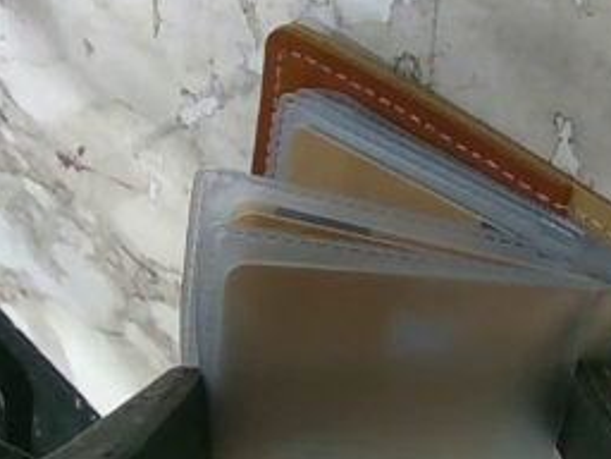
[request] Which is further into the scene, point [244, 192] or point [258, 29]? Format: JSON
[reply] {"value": "point [258, 29]"}
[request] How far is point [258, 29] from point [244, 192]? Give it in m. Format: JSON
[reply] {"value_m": 0.046}
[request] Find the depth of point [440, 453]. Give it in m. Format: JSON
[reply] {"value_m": 0.146}
